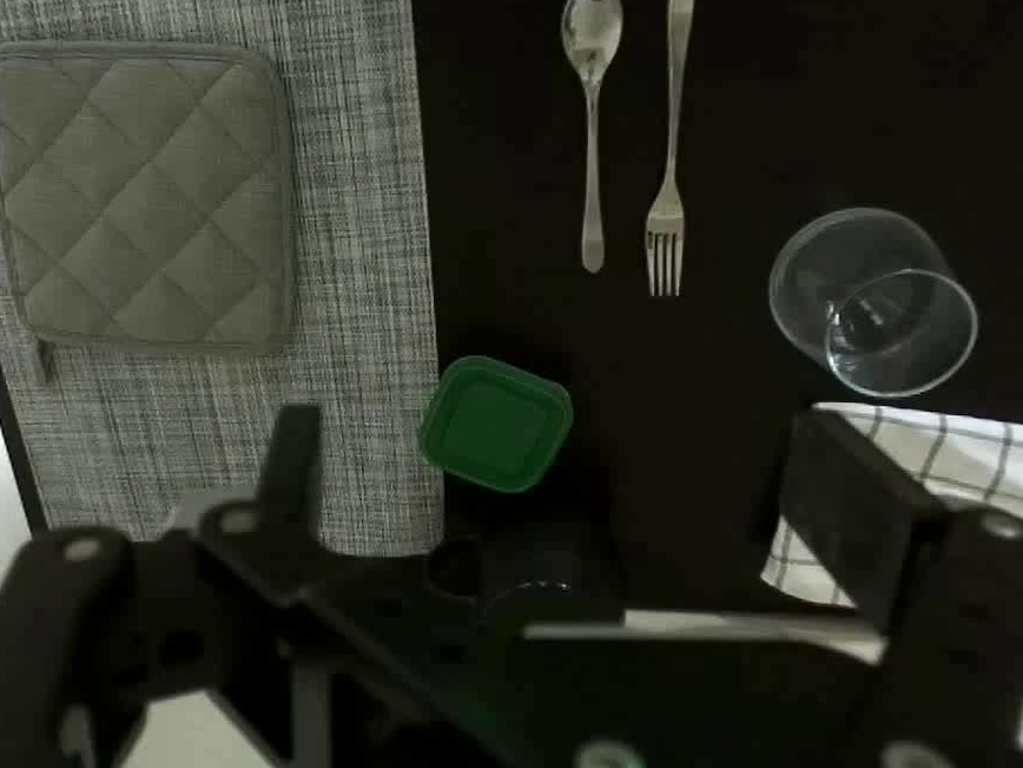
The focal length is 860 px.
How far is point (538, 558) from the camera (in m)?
0.56
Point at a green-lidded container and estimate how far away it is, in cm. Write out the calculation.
Position in the image: (495, 427)
Edges: (432, 400), (558, 450)
Apparent size = √((558 - 432)² + (450 - 400)²) = 136 px
Actual size ≈ 9.1 cm
Depth = focal length × actual size / apparent size = 860 × 9.1 / 136 = 57.5 cm
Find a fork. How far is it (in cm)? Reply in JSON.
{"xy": [662, 221], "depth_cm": 53.3}
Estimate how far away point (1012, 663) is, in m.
0.08
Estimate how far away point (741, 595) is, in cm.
64.2
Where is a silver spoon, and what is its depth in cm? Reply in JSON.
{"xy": [595, 11], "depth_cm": 48.8}
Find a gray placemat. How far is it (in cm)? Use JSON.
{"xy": [144, 427], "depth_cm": 66.3}
